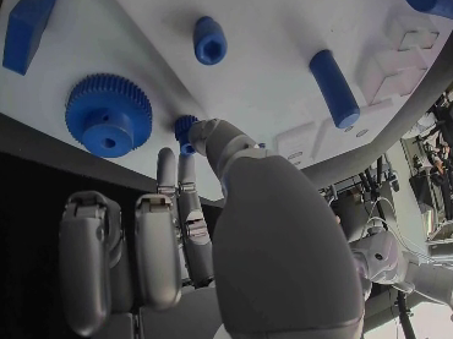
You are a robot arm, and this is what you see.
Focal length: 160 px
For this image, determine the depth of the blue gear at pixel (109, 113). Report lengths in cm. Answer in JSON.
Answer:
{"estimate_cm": 8.1}
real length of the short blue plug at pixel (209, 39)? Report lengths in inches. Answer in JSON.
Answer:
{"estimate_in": 0.7}
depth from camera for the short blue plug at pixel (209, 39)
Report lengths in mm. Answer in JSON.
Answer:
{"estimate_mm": 51}
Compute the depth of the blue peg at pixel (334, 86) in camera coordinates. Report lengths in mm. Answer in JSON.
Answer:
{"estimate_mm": 72}
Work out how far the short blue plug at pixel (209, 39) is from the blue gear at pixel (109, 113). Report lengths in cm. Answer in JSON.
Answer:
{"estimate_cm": 7.0}
